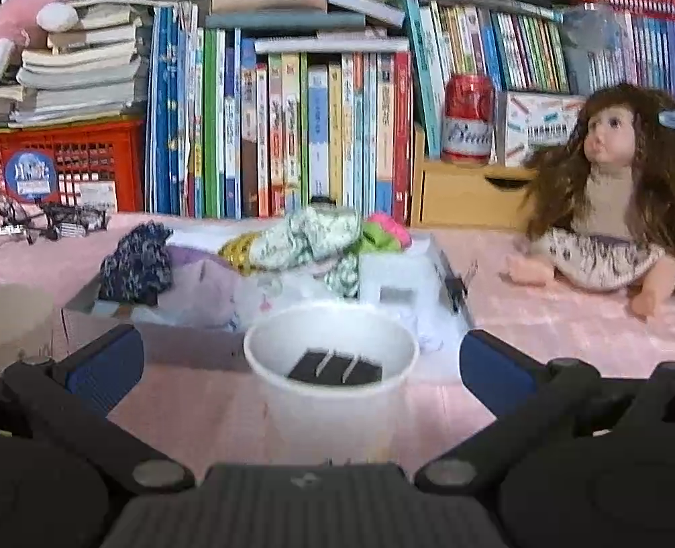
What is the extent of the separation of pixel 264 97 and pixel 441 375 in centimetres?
46.2

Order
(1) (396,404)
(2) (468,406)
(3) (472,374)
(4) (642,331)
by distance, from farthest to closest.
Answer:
(4) (642,331) → (2) (468,406) → (1) (396,404) → (3) (472,374)

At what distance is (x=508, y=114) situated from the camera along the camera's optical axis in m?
0.600

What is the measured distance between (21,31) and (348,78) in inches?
19.39

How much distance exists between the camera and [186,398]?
310 mm

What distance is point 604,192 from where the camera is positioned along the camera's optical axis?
0.477 metres

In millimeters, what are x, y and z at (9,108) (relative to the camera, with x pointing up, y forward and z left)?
(232, 596, 487)

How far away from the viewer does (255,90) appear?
2.076 ft

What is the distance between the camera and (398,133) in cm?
63.3

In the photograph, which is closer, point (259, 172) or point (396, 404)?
point (396, 404)

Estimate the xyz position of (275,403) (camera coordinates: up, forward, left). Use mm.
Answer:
(-53, 200, 25)

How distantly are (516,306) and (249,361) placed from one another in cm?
31.5

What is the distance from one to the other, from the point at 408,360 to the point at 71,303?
262 mm

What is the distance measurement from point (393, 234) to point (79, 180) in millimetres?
465

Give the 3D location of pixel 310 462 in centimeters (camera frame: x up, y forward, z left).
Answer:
(-8.3, 21.0, 1.1)

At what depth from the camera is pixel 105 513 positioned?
0.049 m

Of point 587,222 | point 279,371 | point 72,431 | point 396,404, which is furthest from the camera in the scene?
point 587,222

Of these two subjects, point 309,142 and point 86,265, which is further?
point 309,142

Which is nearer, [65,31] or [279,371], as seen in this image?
[279,371]

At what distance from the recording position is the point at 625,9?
56.8cm

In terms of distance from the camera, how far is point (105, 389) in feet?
0.352

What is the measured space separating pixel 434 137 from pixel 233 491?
646mm

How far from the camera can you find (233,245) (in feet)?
1.557
